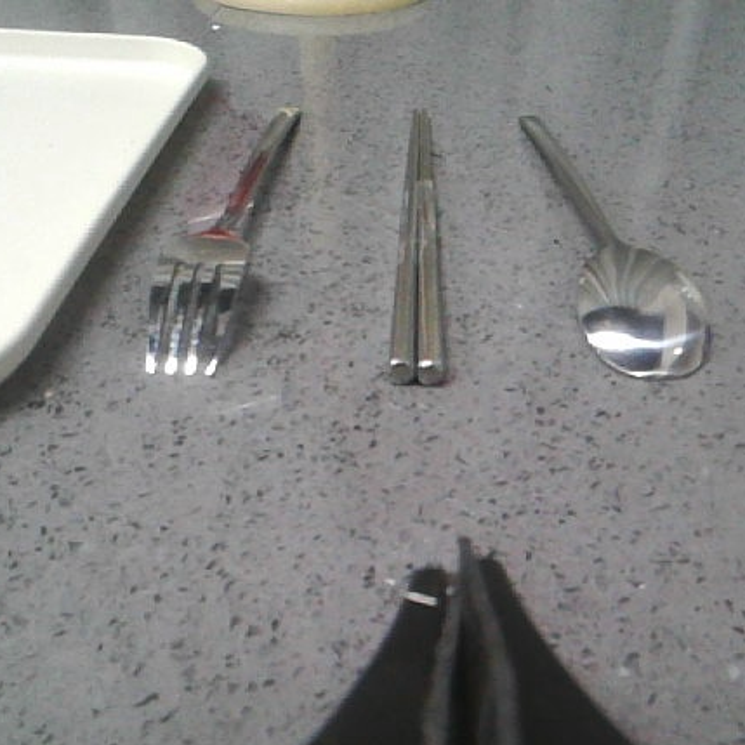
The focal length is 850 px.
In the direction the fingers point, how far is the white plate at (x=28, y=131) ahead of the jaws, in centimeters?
24.0 cm.
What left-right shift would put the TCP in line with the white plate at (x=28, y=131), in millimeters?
Roughly 162 mm left for the white plate at (x=28, y=131).
